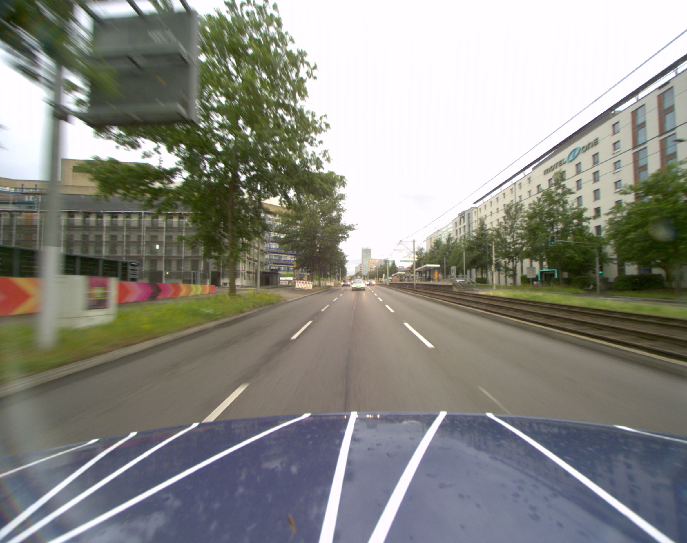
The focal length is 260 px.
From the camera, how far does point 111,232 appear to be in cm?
3807

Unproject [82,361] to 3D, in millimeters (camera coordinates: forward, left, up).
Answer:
(5174, 4923, -1705)

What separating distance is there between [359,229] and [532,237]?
22730 millimetres

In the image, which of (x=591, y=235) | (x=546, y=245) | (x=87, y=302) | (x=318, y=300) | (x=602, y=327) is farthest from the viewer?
(x=591, y=235)

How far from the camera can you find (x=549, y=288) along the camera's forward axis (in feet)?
110

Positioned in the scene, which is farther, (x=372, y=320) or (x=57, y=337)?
(x=372, y=320)

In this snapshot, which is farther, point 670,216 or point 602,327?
point 670,216

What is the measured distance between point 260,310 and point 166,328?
5.97m

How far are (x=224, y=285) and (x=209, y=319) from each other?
30.2 meters

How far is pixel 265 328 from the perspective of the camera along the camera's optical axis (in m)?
9.31

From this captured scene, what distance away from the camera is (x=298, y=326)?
30.9 feet

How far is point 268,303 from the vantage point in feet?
51.5

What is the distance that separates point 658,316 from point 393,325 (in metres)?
10.7

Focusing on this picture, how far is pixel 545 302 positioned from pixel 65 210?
54441 millimetres

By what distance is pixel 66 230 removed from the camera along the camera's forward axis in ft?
125

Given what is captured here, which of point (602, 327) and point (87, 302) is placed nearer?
point (87, 302)

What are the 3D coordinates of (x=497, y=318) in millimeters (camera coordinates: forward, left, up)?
(10033, -6047, -1843)

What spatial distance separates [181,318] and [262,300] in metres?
7.25

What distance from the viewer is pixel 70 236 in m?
37.2

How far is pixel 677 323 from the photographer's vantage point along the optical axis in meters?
8.26

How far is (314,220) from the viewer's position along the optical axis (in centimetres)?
3546

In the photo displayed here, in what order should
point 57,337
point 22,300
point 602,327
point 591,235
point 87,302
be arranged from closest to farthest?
point 57,337 → point 87,302 → point 602,327 → point 22,300 → point 591,235

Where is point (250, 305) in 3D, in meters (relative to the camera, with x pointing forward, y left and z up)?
(13.76, 4.74, -1.74)
